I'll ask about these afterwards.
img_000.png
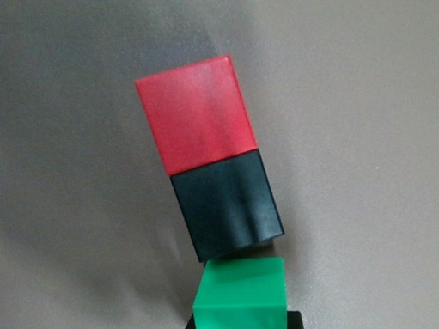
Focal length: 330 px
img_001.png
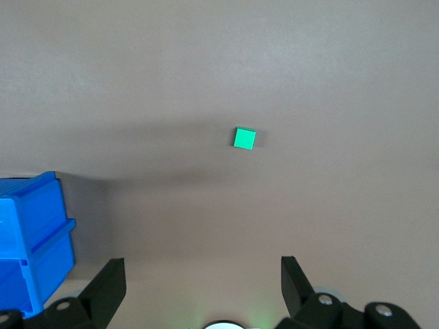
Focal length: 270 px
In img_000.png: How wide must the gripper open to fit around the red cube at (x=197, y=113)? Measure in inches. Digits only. 1.3
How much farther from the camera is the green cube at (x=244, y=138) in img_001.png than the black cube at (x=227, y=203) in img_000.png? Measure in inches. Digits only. 15.4
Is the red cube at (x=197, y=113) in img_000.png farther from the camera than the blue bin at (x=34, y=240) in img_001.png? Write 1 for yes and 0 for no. 0
